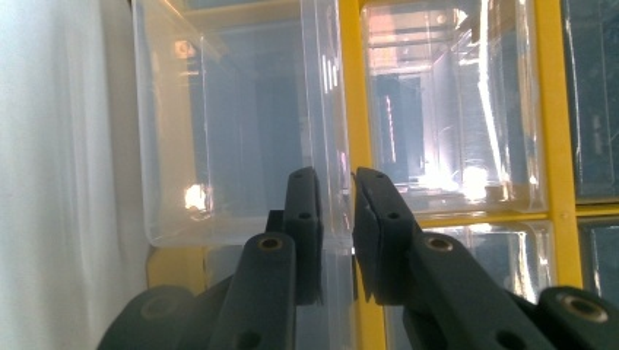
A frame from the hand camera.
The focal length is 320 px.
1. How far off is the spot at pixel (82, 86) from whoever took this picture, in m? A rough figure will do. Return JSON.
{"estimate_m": 0.11}
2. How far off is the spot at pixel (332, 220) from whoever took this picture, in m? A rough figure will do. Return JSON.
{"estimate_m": 0.09}
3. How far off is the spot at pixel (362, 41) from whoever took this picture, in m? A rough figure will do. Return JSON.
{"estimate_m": 0.17}
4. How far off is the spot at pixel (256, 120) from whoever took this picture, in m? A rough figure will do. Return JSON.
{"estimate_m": 0.17}
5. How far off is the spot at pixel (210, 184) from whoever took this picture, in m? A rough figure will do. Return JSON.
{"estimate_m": 0.17}
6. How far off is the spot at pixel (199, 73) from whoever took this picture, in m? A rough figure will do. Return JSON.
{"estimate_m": 0.17}
